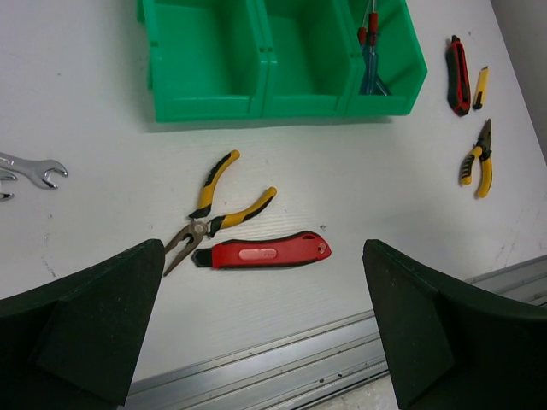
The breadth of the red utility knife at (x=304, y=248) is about twenty-nine millimetres.
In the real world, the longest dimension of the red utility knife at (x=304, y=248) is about one hundred fifty-six millimetres.
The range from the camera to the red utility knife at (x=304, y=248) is three hundred eighty-seven millimetres.
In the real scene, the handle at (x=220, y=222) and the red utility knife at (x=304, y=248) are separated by one hundred one millimetres, point to point.
